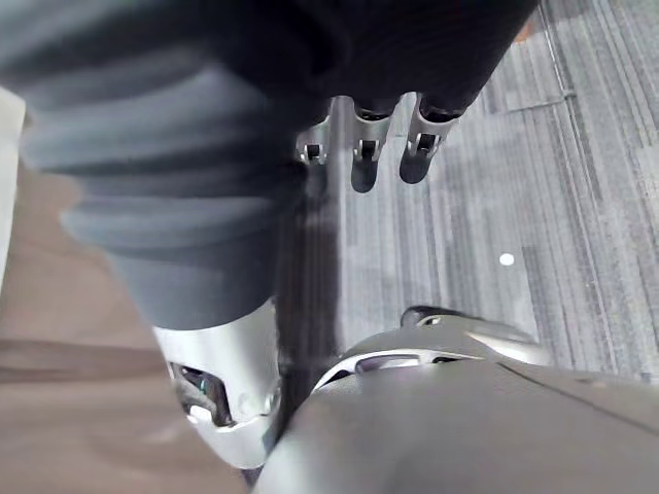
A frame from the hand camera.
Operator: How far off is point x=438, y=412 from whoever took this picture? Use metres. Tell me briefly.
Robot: 0.081 m, roughly.
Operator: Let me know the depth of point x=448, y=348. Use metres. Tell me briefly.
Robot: Its depth is about 0.148 m.
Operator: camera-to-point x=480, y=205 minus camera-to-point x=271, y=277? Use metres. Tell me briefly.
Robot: by 0.515 m
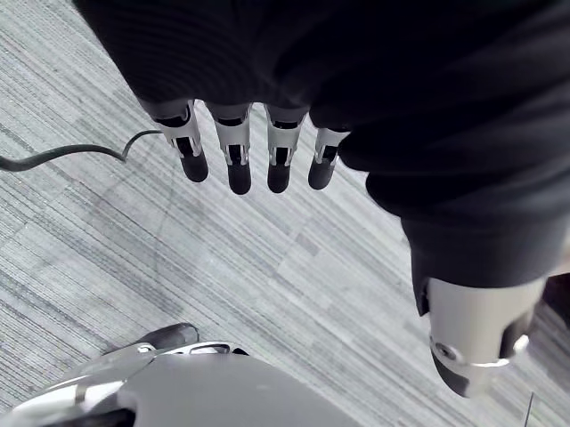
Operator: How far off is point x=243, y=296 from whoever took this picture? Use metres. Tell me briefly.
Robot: 0.582 m, roughly.
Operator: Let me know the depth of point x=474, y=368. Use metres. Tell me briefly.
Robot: Its depth is about 0.085 m.
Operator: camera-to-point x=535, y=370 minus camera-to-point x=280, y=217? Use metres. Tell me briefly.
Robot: by 0.213 m
